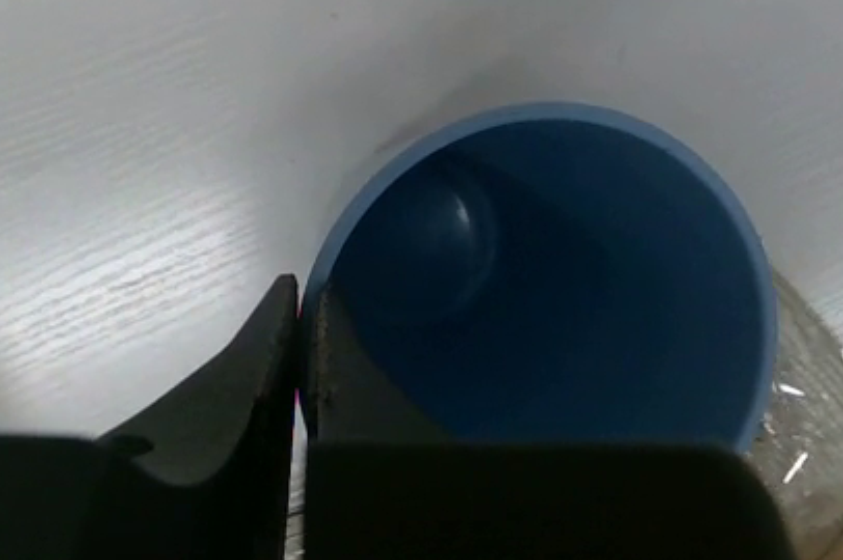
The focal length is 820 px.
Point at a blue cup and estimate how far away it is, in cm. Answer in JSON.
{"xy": [545, 270], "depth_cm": 22.7}
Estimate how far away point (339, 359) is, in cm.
10.1
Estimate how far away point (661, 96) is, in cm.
29.9
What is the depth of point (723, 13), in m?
0.298
